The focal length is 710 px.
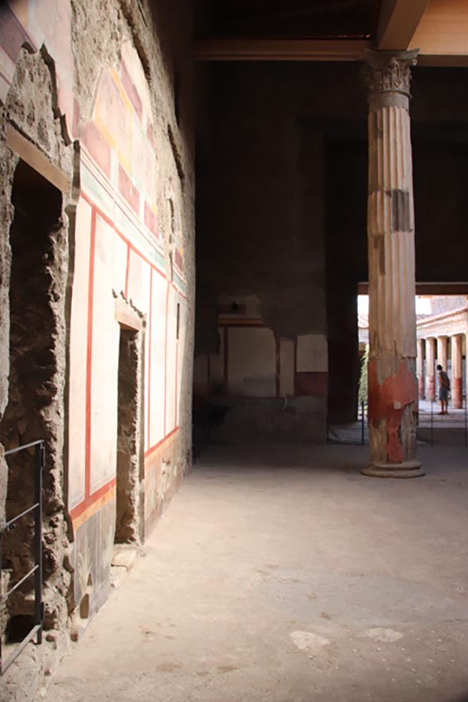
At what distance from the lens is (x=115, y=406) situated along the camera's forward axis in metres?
4.55

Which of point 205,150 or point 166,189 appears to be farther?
point 205,150

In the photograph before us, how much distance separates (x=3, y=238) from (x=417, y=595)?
3255 millimetres

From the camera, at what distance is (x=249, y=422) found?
1328cm

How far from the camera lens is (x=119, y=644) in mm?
3485

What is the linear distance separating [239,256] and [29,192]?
409 inches

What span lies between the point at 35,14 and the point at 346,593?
11.6 feet

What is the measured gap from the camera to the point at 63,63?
324cm

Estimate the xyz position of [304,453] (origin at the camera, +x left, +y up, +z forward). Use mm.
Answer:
(-1165, -1692, 11678)

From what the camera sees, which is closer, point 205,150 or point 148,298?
point 148,298

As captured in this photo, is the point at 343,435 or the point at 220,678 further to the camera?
the point at 343,435

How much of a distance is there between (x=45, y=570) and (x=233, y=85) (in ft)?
39.9

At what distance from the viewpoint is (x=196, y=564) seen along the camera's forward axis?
4.99m

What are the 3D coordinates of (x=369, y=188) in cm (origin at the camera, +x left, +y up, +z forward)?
(-189, 226, 980)

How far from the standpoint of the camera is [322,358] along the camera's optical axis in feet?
43.6

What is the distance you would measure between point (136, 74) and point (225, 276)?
8386 mm

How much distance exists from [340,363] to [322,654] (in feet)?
49.2

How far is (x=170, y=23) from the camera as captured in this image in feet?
24.3

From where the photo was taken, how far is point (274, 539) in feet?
18.8

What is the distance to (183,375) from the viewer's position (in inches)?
348

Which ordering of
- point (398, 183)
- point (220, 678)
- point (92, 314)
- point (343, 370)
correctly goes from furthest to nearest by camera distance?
point (343, 370), point (398, 183), point (92, 314), point (220, 678)

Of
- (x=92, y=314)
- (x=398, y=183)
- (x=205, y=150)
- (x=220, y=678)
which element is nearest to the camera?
(x=220, y=678)

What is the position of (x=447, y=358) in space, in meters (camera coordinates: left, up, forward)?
(-10.18, -0.37, 33.51)
